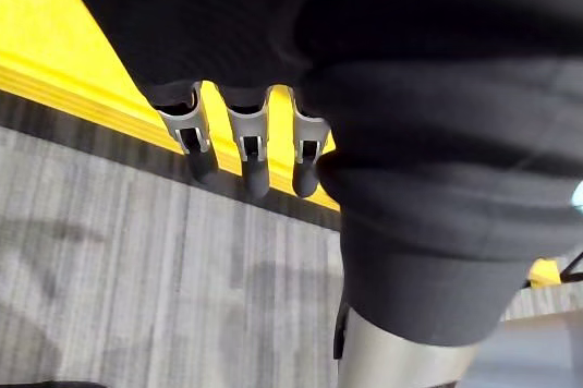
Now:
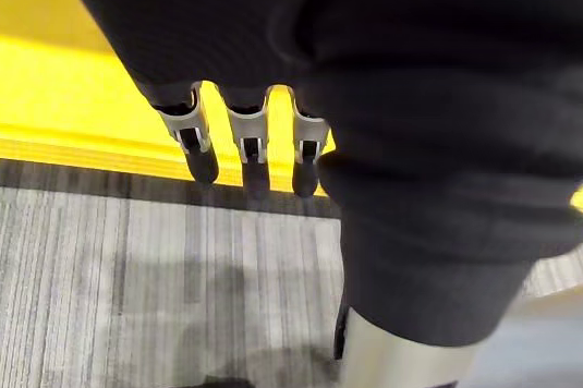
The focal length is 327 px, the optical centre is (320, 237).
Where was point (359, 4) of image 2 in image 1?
on the gripper
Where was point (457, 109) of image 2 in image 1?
on the gripper
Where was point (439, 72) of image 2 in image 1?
on the gripper
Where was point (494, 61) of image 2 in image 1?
on the gripper
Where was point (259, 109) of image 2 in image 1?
on the gripper
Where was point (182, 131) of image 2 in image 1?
on the gripper
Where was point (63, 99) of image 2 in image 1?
hidden
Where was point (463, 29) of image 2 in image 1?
on the gripper
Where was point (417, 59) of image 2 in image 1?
on the gripper
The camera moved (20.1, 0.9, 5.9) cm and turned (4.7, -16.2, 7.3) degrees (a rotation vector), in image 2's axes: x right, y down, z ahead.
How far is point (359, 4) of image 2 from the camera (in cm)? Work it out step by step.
Match in image 1: it moves with the camera, so can't triangulate
Depth ≈ 4.8 cm
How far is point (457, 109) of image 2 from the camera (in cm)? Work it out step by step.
Match in image 1: it moves with the camera, so can't triangulate
Depth ≈ 4.8 cm
